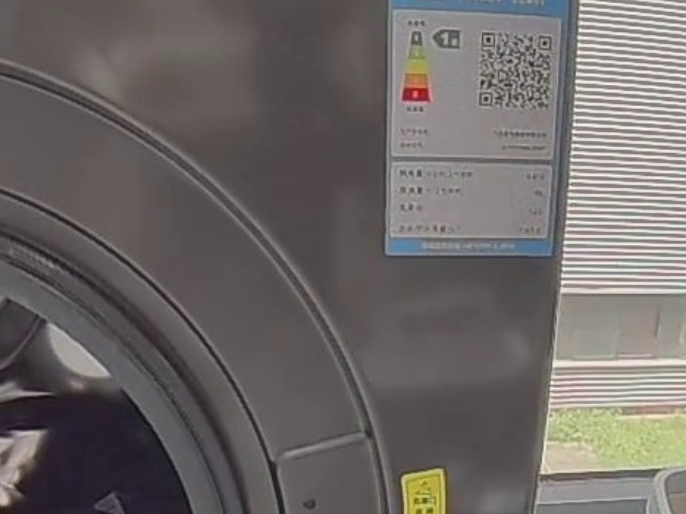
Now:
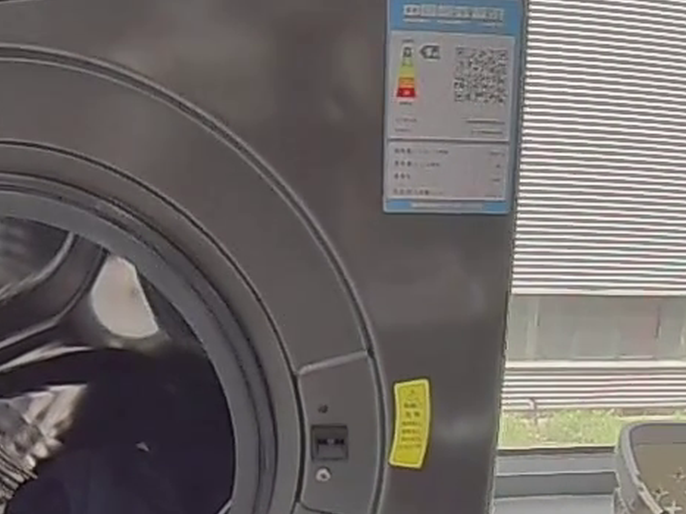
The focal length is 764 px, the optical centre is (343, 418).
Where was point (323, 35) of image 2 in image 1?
[301, 22]
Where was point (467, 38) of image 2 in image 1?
[498, 21]
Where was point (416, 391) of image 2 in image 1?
[428, 483]
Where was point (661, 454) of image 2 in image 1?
out of view
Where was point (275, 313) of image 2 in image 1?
[246, 385]
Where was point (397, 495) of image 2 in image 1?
out of view
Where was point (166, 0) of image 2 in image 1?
out of view
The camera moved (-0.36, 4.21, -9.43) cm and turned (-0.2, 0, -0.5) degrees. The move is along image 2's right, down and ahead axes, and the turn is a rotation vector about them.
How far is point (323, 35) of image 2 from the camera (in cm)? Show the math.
In image 1: (301, 22)
Lens distortion: too large to triangulate
Depth ≈ 34.5 cm
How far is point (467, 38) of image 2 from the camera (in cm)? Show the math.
In image 1: (498, 21)
Lens distortion: too large to triangulate
Depth ≈ 34.9 cm
